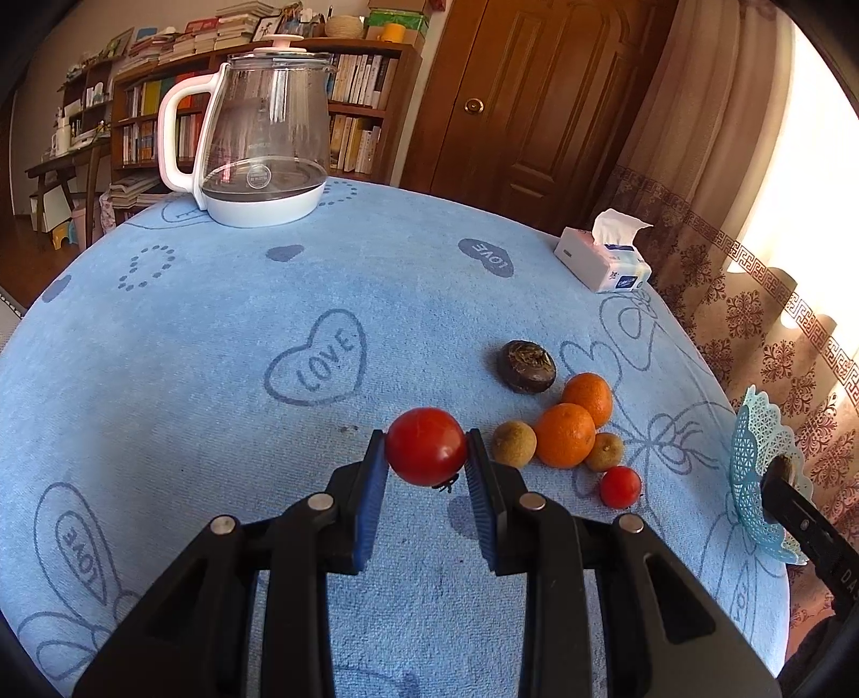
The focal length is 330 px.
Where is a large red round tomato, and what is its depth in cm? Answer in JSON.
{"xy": [426, 446], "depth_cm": 10.7}
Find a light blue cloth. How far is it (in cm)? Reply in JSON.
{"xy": [215, 333], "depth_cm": 18.3}
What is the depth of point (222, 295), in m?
0.206
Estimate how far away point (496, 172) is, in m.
1.172
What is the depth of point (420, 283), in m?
0.277
